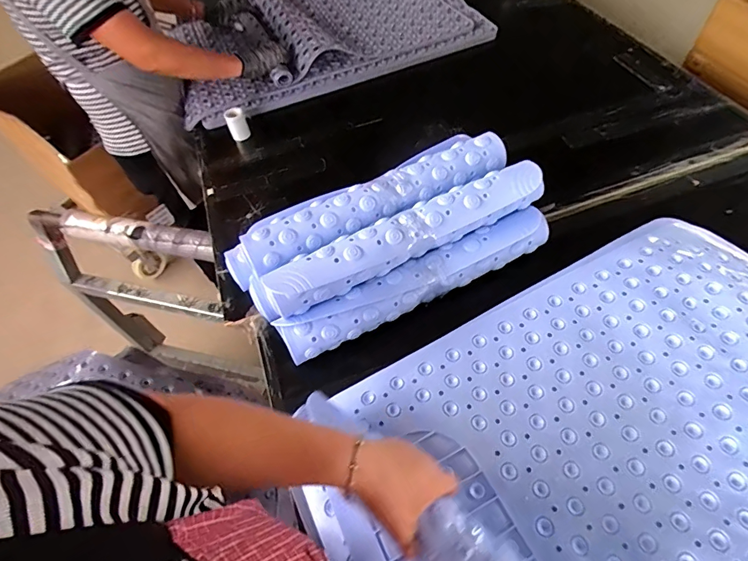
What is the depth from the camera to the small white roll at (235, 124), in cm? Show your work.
Opposite edges: (231, 107), (243, 141)
Actual size across the line of sight ≈ 8.7 cm
Apparent size = √((243 − 231)² + (141 − 107)²) = 36 px
Focal length ≈ 420 px
Distance = focal length × actual size / apparent size = 420 × 8.7 / 36 = 101.5 cm
